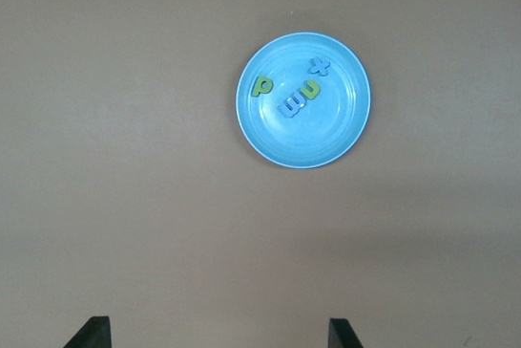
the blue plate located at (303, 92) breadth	199 mm
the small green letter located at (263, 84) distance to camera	572 mm
